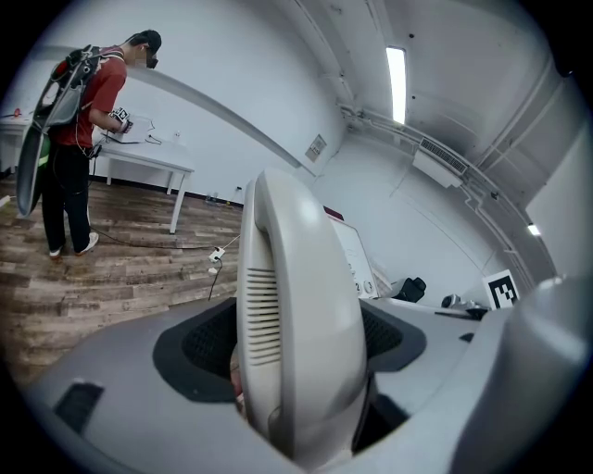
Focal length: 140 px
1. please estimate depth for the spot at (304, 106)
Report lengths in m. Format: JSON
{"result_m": 1.92}
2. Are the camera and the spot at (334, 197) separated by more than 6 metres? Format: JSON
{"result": false}
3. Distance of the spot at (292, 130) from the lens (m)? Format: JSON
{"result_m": 2.13}
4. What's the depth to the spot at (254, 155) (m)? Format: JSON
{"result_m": 2.13}
